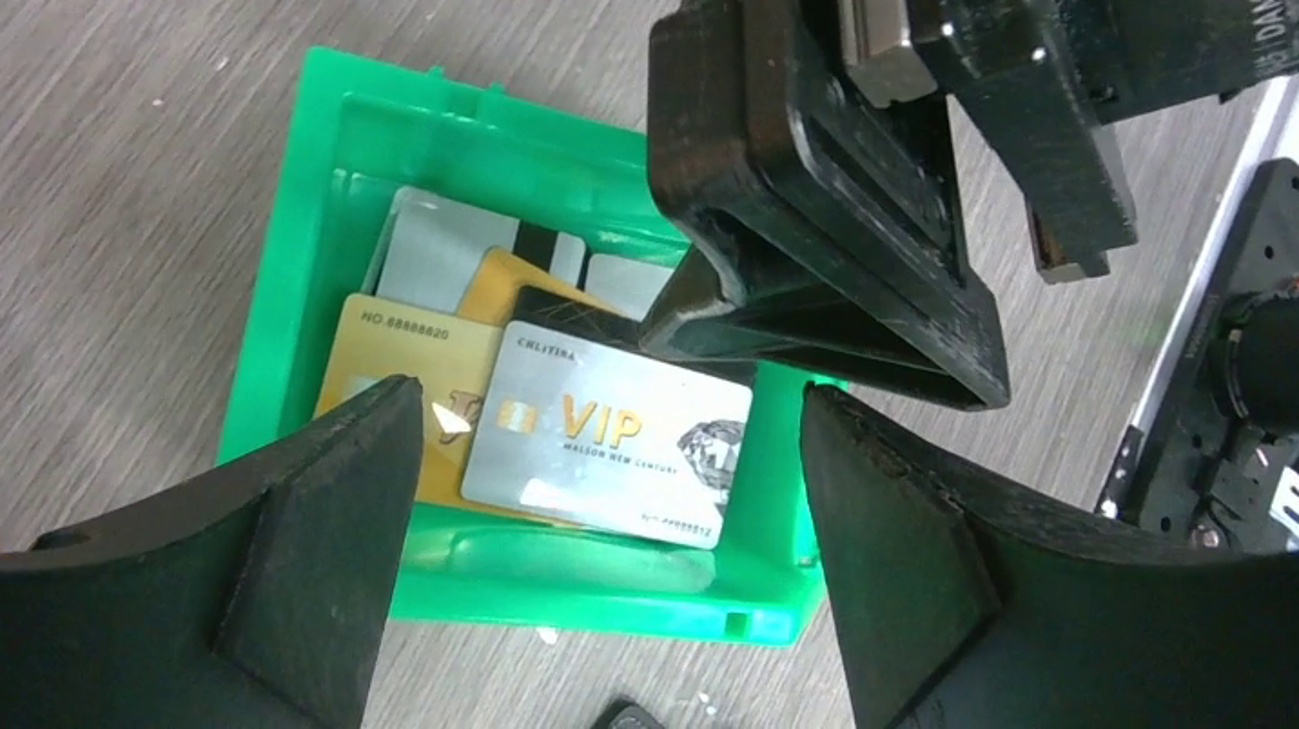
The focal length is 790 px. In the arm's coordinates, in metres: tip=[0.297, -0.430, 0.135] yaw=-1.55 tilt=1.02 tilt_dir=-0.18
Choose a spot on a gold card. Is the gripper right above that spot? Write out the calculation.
Gold card: pixel (394, 340)
Going straight down, the gripper lands at: (520, 392)
Offset right in the picture ≈ -0.037 m
Offset up in the picture ≈ 0.015 m
Picture right, in the arm's axes = (cos(yaw), sin(yaw)) = (cos(-1.55), sin(-1.55)) = (0.021, -1.000)
Picture up, in the arm's axes = (-sin(yaw), cos(yaw)) = (1.000, 0.021)
Move = offset right * picture right + offset up * picture up = -0.037 * (0.021, -1.000) + 0.015 * (1.000, 0.021) = (0.014, 0.037) m
Target = tip + move = (0.297, -0.430) + (0.014, 0.037) = (0.311, -0.393) m
Distance to move = sqrt(0.014^2 + 0.037^2) = 0.040 m
Lined up (within 0.02 m)? 0.040 >= 0.02, so no
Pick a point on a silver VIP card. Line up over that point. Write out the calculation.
Silver VIP card: pixel (608, 434)
Going straight down, the gripper lands at: (520, 392)
Offset right in the picture ≈ 0.028 m
Offset up in the picture ≈ -0.013 m
Picture right, in the arm's axes = (cos(yaw), sin(yaw)) = (cos(-1.55), sin(-1.55)) = (0.021, -1.000)
Picture up, in the arm's axes = (-sin(yaw), cos(yaw)) = (1.000, 0.021)
Move = offset right * picture right + offset up * picture up = 0.028 * (0.021, -1.000) + (-0.013) * (1.000, 0.021) = (-0.012, -0.028) m
Target = tip + move = (0.297, -0.430) + (-0.012, -0.028) = (0.285, -0.458) m
Distance to move = sqrt((-0.012)^2 + (-0.028)^2) = 0.030 m
Lined up before the move (within 0.02 m)? 0.030 >= 0.02, so no
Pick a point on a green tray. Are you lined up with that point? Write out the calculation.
Green tray: pixel (394, 129)
Going straight down, the gripper lands at: (520, 392)
Offset right in the picture ≈ -0.040 m
Offset up in the picture ≈ 0.063 m
Picture right, in the arm's axes = (cos(yaw), sin(yaw)) = (cos(-1.55), sin(-1.55)) = (0.021, -1.000)
Picture up, in the arm's axes = (-sin(yaw), cos(yaw)) = (1.000, 0.021)
Move = offset right * picture right + offset up * picture up = -0.040 * (0.021, -1.000) + 0.063 * (1.000, 0.021) = (0.062, 0.041) m
Target = tip + move = (0.297, -0.430) + (0.062, 0.041) = (0.359, -0.389) m
Distance to move = sqrt(0.062^2 + 0.041^2) = 0.074 m
Lined up (within 0.02 m)? 0.074 >= 0.02, so no
